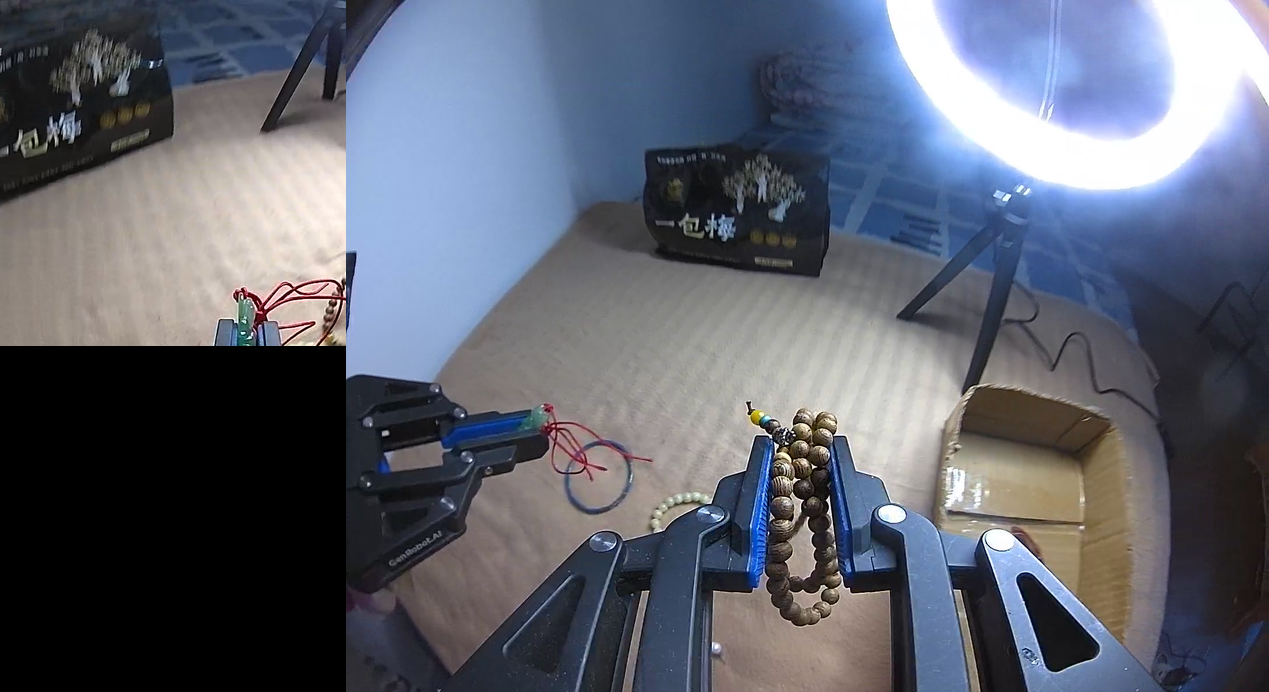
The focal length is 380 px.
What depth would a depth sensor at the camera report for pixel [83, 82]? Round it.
38 centimeters.
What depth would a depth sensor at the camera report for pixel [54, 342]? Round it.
27 centimeters.
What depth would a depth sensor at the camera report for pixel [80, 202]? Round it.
38 centimeters.
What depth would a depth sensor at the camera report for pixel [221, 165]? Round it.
40 centimeters.
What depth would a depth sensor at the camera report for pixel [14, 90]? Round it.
36 centimeters.
